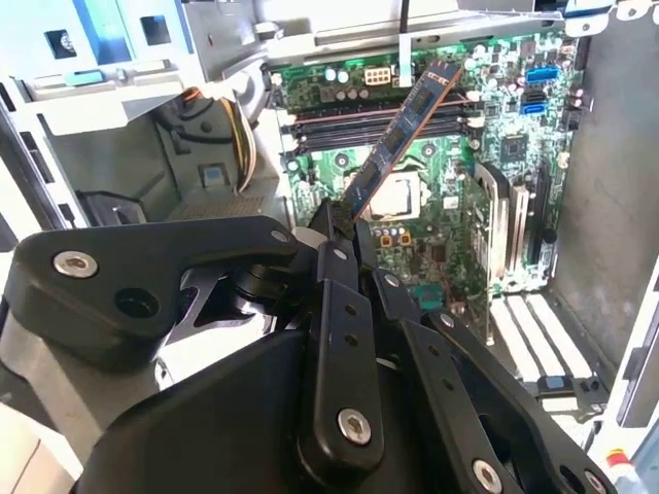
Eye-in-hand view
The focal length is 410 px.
Along the viewing direction, how far away is point x=339, y=327 (cm)? -> 8.4 cm
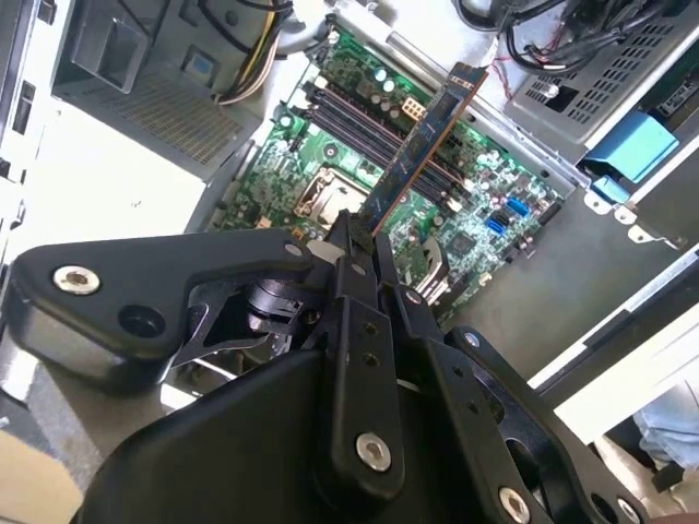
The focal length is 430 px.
Along the viewing direction, how far away is point x=282, y=465 (cm)? -> 6.2 cm
